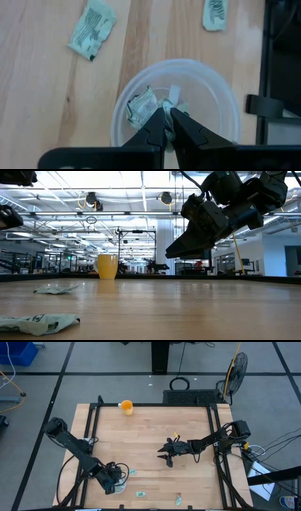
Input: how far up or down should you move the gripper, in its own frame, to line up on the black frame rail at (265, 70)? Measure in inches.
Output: Up by 0.2 inches.
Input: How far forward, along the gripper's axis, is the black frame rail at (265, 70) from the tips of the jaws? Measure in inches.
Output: 4.1 inches.
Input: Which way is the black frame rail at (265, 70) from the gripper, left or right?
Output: Right.
